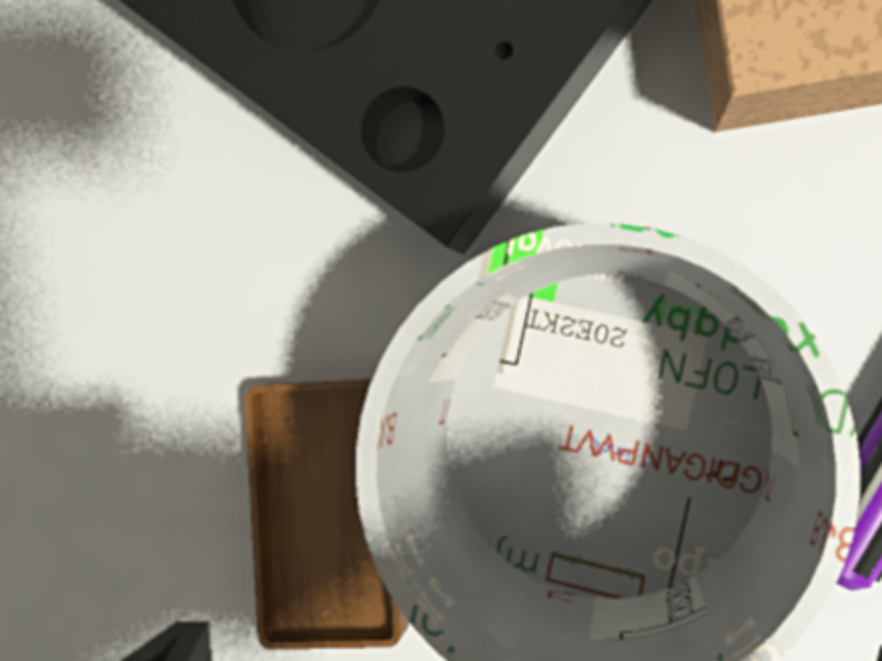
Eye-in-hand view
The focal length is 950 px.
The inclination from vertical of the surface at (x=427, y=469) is 3°.
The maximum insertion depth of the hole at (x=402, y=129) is 1.5 cm.
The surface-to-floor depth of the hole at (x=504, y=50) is 0.6 cm.
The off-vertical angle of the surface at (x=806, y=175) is 90°.
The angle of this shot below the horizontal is 79°.
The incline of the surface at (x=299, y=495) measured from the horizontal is 0°.
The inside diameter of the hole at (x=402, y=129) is 2.1 cm.
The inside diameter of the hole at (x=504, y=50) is 0.5 cm.
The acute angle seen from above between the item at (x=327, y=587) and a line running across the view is 87°.
